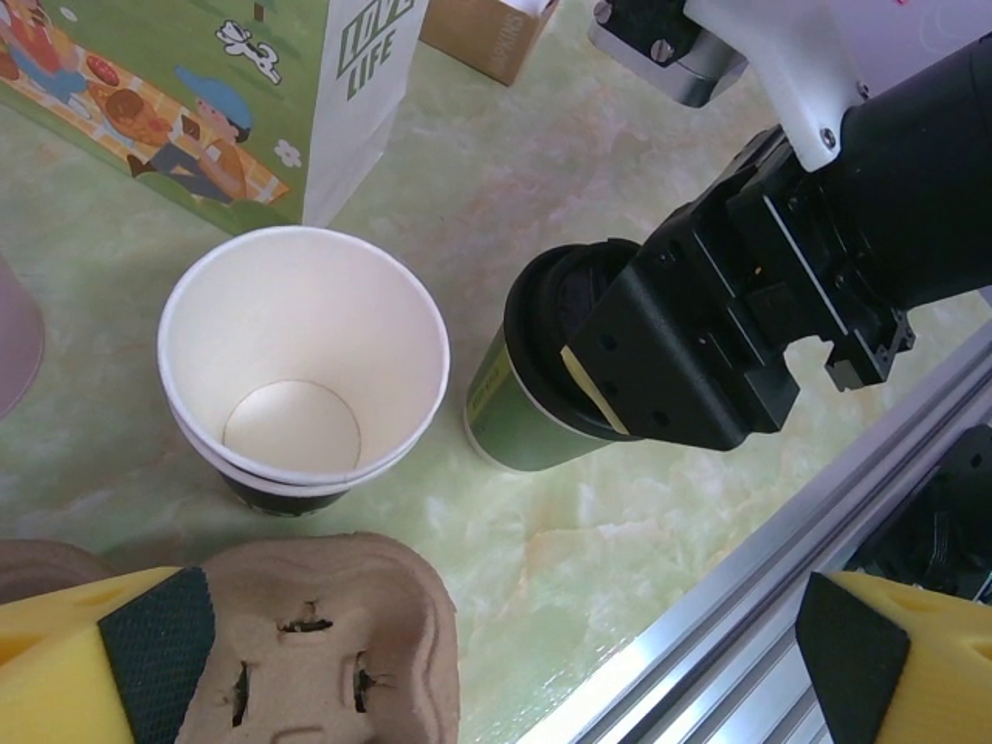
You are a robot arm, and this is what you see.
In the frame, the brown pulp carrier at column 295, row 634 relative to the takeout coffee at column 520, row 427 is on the left.
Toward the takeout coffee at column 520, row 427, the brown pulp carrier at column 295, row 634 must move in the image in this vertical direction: up.
